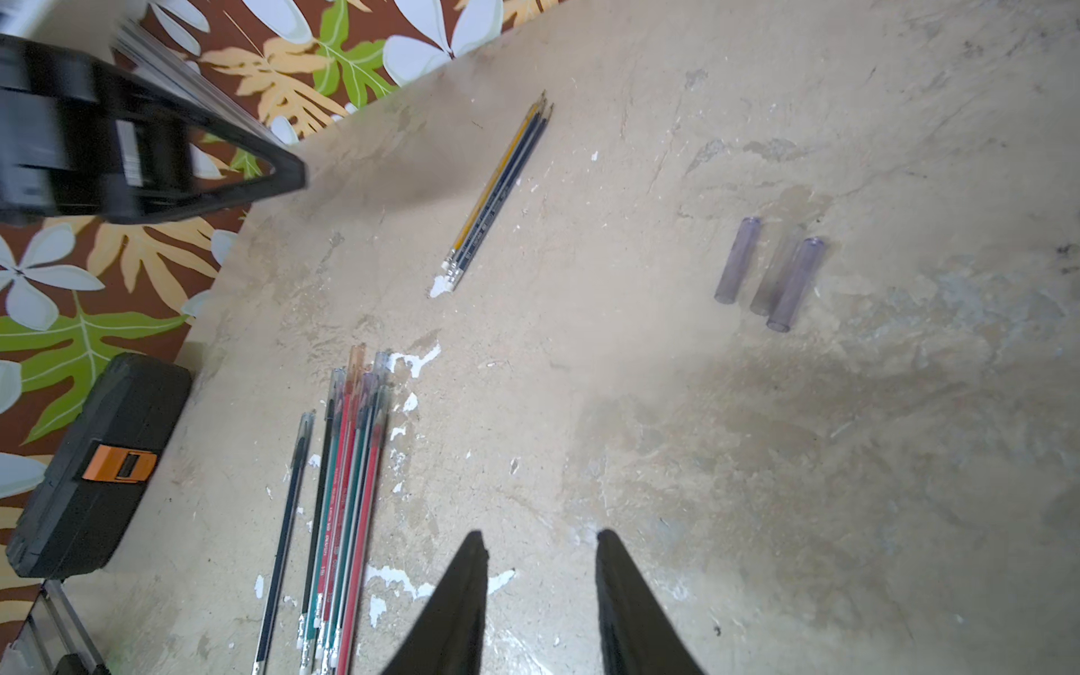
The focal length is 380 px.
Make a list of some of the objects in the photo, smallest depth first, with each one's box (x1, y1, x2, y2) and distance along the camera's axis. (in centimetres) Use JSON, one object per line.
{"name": "translucent purple tube", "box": [767, 237, 826, 332], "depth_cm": 19.2}
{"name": "translucent purple tube", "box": [749, 223, 806, 317], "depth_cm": 19.6}
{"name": "translucent purple tube", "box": [714, 217, 762, 304], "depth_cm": 20.8}
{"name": "red pencil", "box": [337, 385, 390, 675], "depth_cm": 25.8}
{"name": "red pencil", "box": [316, 345, 364, 659], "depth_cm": 28.1}
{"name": "black pencil", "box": [458, 104, 554, 274], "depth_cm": 32.5}
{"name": "black pencil", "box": [297, 368, 345, 649], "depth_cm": 33.3}
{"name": "black pencil", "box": [252, 412, 314, 675], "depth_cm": 34.4}

